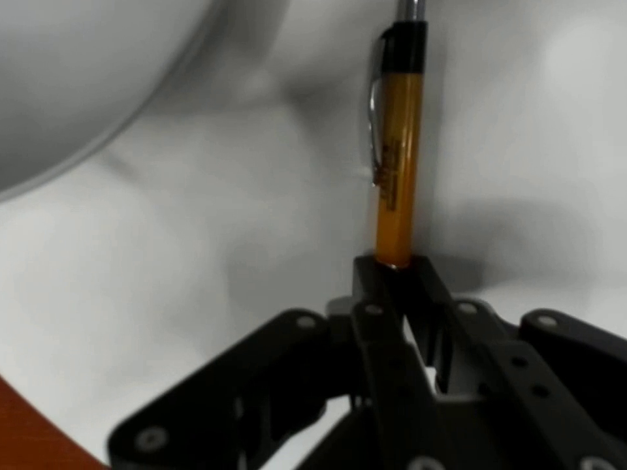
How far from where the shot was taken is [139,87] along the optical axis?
0.112 m

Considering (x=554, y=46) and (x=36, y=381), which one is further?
(x=36, y=381)

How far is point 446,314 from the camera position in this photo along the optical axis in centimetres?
12.7

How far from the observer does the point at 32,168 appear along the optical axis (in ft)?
0.313

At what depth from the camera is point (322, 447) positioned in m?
0.085

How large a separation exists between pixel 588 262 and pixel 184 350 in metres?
0.156

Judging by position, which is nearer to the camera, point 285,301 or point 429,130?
point 429,130

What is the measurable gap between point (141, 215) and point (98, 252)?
0.074 ft

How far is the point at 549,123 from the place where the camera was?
0.159m

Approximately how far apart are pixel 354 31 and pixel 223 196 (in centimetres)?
6.9

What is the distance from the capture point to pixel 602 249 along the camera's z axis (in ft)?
0.573

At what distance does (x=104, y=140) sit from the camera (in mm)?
87

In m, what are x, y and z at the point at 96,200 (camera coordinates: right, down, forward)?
(-0.076, -0.012, 0.166)

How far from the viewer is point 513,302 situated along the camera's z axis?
182 millimetres

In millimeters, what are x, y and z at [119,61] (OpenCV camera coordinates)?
(-51, -45, 124)

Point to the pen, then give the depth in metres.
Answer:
[400,157], 0.150 metres

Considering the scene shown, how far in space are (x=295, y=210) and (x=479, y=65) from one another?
0.248ft

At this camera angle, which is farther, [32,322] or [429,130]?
[32,322]

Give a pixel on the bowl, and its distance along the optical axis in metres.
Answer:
[31,97], 0.128 metres
